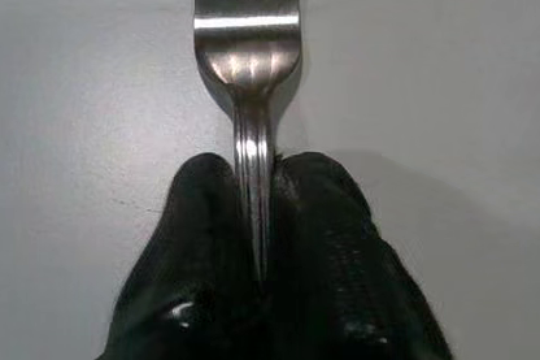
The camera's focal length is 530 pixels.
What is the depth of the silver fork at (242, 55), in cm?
10.9
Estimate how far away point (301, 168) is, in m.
0.087
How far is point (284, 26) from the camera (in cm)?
10.8
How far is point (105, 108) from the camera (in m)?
0.119
